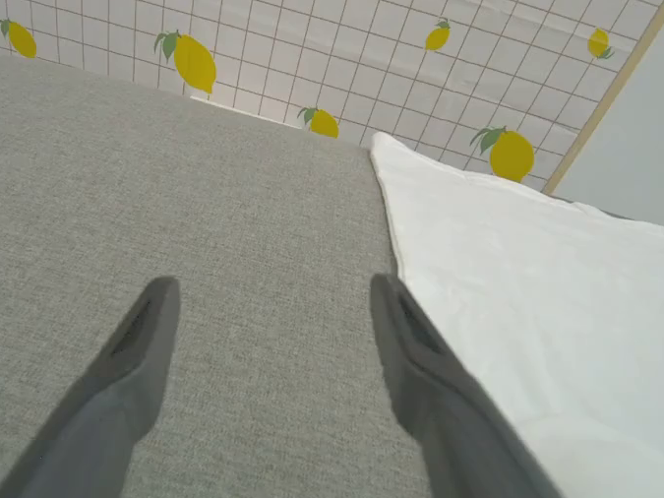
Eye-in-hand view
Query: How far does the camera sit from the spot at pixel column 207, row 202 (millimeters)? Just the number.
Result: 262
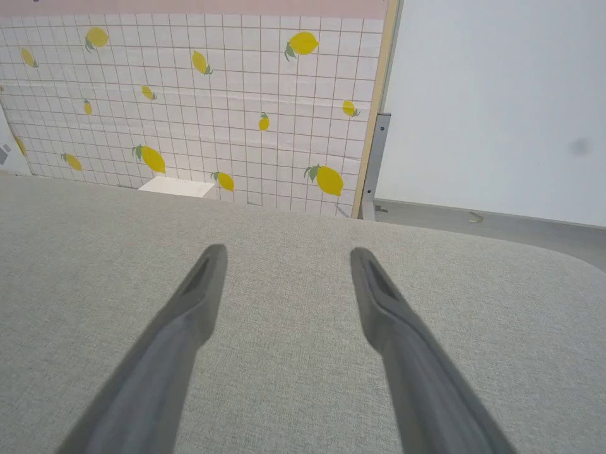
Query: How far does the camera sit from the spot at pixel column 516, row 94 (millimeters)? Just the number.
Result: 907
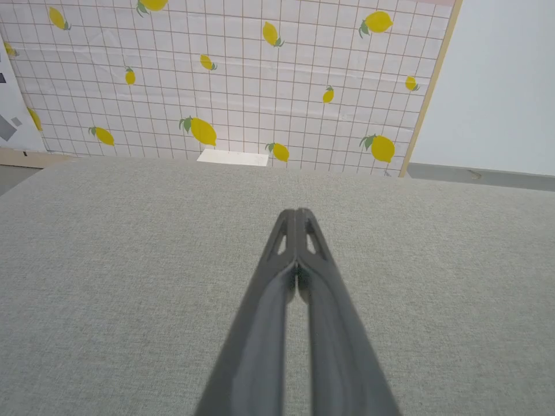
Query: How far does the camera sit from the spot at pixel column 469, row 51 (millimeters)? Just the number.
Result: 875
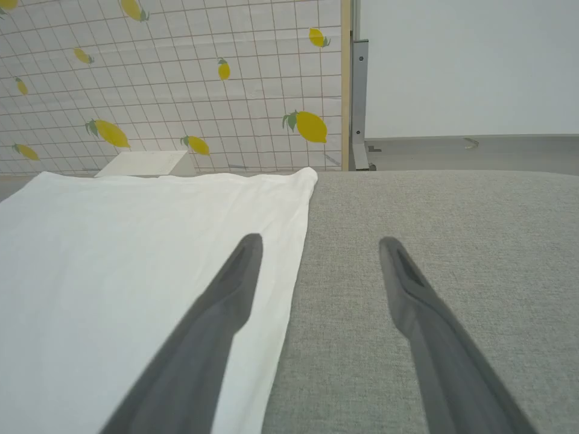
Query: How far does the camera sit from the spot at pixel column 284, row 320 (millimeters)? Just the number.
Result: 193
